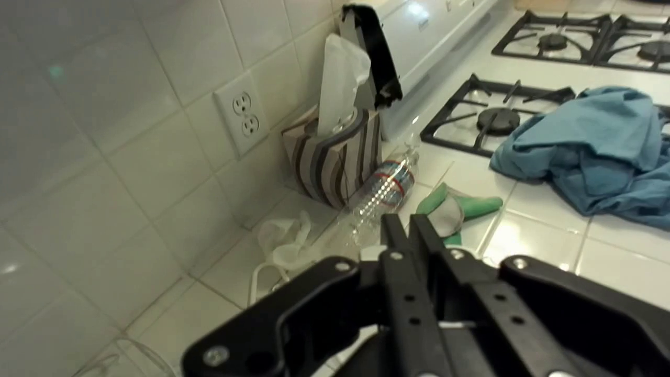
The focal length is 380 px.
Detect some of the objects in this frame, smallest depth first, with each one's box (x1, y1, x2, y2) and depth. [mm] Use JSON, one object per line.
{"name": "blue cloth", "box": [490, 86, 670, 230], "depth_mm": 551}
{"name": "white electrical outlet", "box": [214, 72, 270, 156], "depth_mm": 557}
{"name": "striped tissue box", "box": [282, 109, 381, 209], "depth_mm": 574}
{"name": "clear plastic bottle", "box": [348, 142, 419, 248], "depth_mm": 580}
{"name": "black plastic part", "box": [342, 5, 403, 109], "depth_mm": 671}
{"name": "black stove grate", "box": [420, 74, 575, 158], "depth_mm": 793}
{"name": "black stove grate", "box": [594, 16, 670, 73], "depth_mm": 861}
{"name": "black stove grate", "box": [492, 11, 612, 64], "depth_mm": 997}

